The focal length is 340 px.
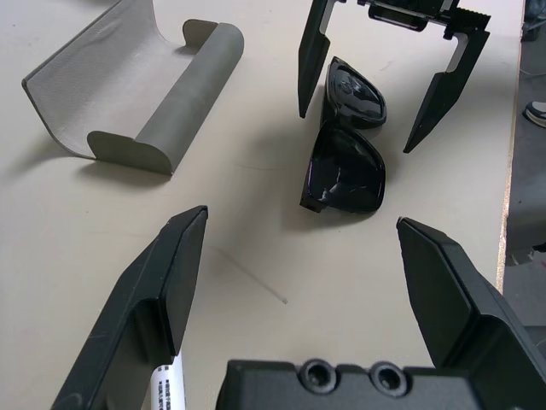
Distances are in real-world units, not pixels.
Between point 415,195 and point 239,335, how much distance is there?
14.6 centimetres

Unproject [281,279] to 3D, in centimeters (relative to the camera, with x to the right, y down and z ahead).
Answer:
(0.5, 4.1, 18.7)

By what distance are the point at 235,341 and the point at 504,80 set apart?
32.7 cm

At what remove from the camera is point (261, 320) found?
17.4 cm

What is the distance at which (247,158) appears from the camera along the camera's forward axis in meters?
0.240

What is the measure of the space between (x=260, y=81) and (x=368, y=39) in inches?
5.29

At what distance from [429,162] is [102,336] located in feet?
0.778

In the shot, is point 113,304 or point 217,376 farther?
point 217,376

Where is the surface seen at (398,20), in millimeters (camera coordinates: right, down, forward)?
(77, -114, 205)

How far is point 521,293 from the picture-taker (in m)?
0.857

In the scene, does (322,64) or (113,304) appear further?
(322,64)

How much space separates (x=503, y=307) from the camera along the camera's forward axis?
78mm

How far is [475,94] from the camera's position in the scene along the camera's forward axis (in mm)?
293

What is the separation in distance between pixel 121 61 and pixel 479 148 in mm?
290

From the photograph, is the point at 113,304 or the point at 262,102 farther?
the point at 262,102

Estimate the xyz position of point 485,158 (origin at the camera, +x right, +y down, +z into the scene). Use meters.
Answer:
(0.158, -0.035, 0.248)

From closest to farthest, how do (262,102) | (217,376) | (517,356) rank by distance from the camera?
1. (517,356)
2. (217,376)
3. (262,102)

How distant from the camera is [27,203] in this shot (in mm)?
210

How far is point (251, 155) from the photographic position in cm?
24.2

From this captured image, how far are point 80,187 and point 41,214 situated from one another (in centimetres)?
2.8

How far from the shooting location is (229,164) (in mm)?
236

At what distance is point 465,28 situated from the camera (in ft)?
0.641

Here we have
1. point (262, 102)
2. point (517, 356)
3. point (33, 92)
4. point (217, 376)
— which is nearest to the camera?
point (517, 356)
